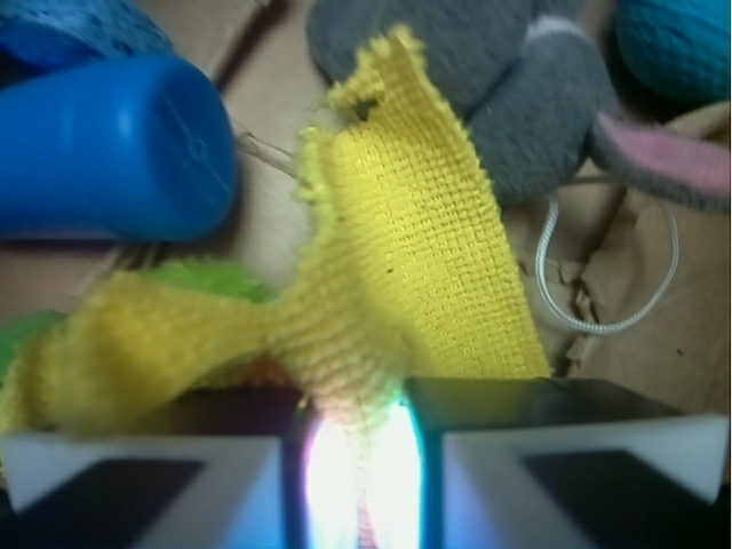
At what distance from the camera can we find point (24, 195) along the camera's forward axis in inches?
2.48

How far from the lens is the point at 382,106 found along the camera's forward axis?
70 mm

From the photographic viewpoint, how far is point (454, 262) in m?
0.08

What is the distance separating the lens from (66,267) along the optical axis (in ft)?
0.32

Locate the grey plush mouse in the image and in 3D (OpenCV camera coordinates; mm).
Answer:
(515, 79), at (29, -35, 64)

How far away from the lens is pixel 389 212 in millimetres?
77

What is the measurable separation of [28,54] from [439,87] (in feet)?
0.28

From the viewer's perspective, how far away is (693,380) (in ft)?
0.32

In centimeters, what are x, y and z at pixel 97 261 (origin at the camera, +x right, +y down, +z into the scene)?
(-6.7, -0.5, 9.7)

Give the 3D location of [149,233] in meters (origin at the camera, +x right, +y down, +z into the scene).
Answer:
(-0.037, -0.009, 0.069)

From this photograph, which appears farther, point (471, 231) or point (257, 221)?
point (257, 221)

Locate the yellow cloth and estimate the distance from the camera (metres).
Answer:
[411,275], 0.078 metres

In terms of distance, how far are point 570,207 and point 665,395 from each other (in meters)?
0.06

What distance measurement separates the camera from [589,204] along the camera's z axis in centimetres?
9.2

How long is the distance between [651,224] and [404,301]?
0.229ft

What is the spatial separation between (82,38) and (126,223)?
0.04 metres

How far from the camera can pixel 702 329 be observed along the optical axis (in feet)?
0.32

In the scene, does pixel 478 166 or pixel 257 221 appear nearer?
pixel 478 166
